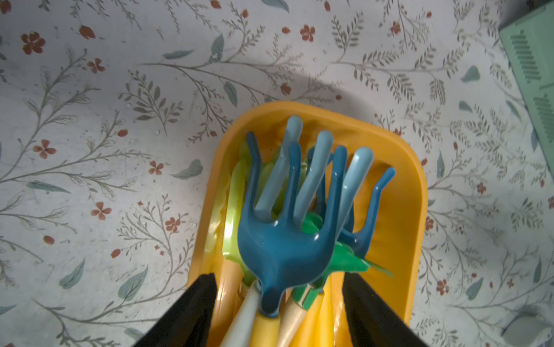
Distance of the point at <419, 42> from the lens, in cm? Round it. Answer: 23 centimetres
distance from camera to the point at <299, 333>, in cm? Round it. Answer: 17 centimetres
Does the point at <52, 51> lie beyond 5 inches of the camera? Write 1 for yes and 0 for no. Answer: 1
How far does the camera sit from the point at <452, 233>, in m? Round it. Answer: 0.24 metres
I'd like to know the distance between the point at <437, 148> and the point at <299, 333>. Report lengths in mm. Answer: 241 millimetres
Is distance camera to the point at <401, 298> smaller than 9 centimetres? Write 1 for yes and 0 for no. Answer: 0
